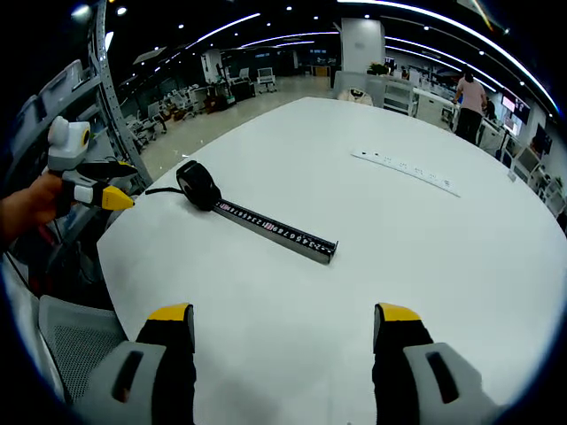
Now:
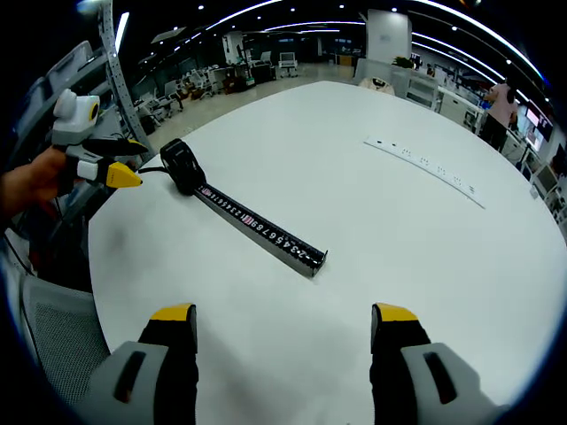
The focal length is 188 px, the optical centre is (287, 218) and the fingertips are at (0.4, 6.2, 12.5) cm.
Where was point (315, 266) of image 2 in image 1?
[330, 254]
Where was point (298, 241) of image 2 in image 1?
[313, 237]
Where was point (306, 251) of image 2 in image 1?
[321, 244]
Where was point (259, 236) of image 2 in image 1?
[281, 238]
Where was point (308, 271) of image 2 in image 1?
[325, 259]
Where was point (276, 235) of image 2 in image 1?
[295, 235]
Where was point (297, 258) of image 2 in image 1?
[315, 250]
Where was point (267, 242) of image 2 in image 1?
[288, 241]
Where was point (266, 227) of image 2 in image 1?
[285, 230]
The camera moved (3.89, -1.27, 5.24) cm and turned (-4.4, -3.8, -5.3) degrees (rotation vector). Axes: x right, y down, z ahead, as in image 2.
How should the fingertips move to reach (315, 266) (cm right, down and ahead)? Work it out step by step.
Same point in image 1: (330, 254)
Lens distortion: small
Corrected for the turn = (330, 254) rotated by (4.4, 3.8, 5.3) degrees = (340, 244)
Disparity in x = 340 − 315 = 25 px
Pixels from centre = 340 − 287 = 53 px
Depth = (focal length × move right − pixels from centre × move ahead) / disparity = (188 × 3.89 − 53 × 5.24) / 25 = (731.32 − 277.72) / 25 = 453.6 / 25 = 18.1 cm
Right of the camera ≈ 2.8 cm
Down from the camera ≈ 4.9 cm
Offset = (right, down, depth) − fingertips = (2.8, 4.9, 18.1) − (0.4, 6.2, 12.5) = (2.4, -1.3, 5.6) cm
Between the fingers? no
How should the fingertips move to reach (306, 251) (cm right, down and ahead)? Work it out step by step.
Same point in image 1: (321, 244)
Lens distortion: small
Corrected for the turn = (321, 244) rotated by (4.4, 3.8, 5.3) degrees = (332, 233)
Disparity in x = 332 − 306 = 26 px
Pixels from centre = 332 − 287 = 45 px
Depth = (focal length × move right − pixels from centre × move ahead) / disparity = (188 × 3.89 − 45 × 5.24) / 26 = (731.32 − 235.8) / 26 = 495.52 / 26 = 19.1 cm
Right of the camera = (x − centre x) × depth / focal length = (306 − 287) × 19.1 / 188 = 1.9 cm
Down from the camera = (y − centre y) × depth / focal length = (251 − 218) × 19.1 / 188 = 3.4 cm
Offset = (right, down, depth) − fingertips = (1.9, 3.4, 19.1) − (0.4, 6.2, 12.5) = (1.5, -2.8, 6.6) cm
Between the fingers? no
